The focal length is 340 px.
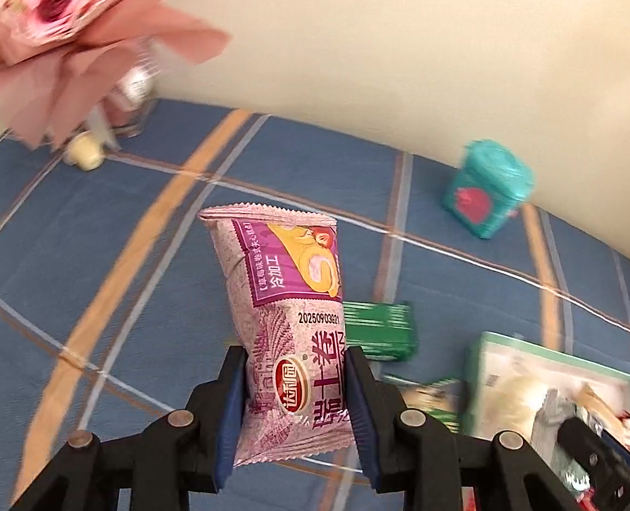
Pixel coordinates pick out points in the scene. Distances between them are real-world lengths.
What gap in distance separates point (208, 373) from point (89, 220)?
20.8 cm

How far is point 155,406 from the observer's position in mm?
209

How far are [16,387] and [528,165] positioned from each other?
0.67 meters

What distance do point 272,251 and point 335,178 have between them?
0.892 feet

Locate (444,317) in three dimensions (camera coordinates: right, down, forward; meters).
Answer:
(0.121, 0.056, 0.291)

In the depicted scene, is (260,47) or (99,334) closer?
(99,334)

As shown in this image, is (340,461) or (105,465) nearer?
(105,465)

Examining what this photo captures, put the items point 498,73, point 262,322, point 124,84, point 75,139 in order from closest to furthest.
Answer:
point 262,322 < point 124,84 < point 75,139 < point 498,73

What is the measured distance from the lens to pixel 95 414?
19.3 cm

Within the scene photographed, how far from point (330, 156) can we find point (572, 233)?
40.3cm

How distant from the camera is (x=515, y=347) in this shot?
0.835ft

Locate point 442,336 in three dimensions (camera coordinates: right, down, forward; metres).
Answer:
(0.115, 0.071, 0.280)

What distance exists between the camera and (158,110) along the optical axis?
16.43 inches

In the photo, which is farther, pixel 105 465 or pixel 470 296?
pixel 470 296

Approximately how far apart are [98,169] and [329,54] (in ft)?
1.08

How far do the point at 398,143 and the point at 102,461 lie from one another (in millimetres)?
491

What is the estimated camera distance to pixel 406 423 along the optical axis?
7.3 centimetres

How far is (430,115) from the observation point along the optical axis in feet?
1.38

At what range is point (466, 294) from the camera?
0.31 metres

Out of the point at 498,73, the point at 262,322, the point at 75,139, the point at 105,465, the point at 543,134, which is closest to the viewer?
the point at 105,465

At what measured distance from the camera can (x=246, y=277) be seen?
0.375ft

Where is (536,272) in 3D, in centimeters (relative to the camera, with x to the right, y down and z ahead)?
(27.2, 1.8, 34.7)

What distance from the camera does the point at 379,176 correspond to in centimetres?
38.9
